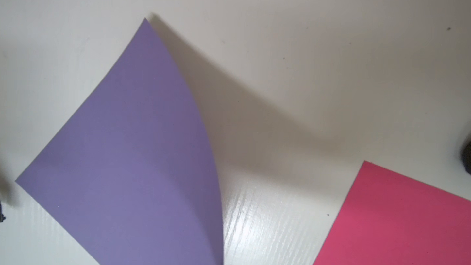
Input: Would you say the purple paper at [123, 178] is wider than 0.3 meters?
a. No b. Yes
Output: a
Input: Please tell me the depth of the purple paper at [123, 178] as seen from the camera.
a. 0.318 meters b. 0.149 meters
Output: b
